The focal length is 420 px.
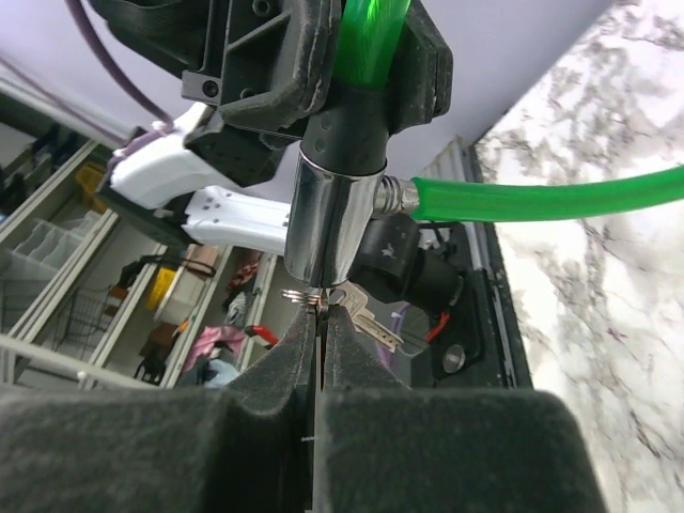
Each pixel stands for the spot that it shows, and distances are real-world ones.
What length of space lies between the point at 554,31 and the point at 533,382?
460 mm

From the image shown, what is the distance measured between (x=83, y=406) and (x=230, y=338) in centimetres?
213.2

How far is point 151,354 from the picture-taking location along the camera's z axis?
6.817 ft

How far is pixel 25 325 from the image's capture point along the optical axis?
172.1 cm

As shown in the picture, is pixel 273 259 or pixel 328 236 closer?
pixel 328 236

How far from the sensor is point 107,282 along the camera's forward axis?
2.116m

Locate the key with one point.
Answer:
[363,319]

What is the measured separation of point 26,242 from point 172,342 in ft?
2.756

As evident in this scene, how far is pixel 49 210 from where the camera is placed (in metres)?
2.161

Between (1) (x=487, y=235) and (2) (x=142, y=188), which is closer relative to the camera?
(2) (x=142, y=188)

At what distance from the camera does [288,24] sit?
0.112m

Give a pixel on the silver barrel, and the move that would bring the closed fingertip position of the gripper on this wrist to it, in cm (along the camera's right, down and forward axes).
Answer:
[326, 229], offset (0.1, -2.7, -4.3)

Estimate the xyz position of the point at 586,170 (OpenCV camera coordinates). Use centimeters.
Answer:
(22.6, -8.4, 39.0)

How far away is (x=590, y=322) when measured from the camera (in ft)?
1.043

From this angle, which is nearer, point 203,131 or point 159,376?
point 203,131

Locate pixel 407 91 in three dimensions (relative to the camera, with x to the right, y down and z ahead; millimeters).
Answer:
(13, -35, 86)

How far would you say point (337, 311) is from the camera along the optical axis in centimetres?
13.3

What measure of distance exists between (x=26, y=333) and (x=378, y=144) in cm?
211.5

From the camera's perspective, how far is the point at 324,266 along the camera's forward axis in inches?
4.52
